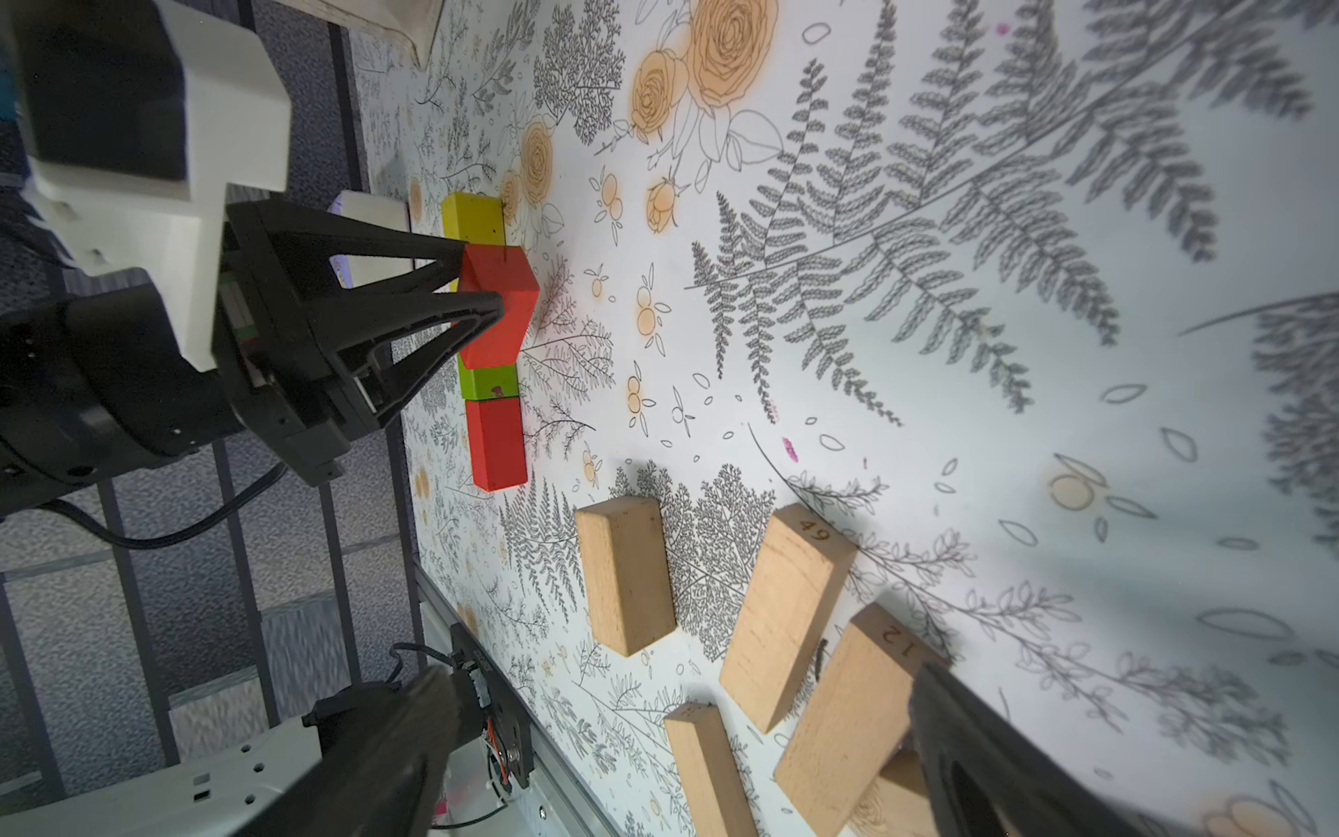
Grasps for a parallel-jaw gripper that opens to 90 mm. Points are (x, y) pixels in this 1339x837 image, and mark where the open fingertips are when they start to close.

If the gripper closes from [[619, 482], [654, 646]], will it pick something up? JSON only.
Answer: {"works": true}

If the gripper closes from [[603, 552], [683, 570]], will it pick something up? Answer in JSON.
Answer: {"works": true}

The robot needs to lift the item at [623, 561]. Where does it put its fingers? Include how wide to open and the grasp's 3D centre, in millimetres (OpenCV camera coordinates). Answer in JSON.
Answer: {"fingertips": [[611, 483], [674, 651]], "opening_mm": 78, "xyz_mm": [-17, 63, 224]}

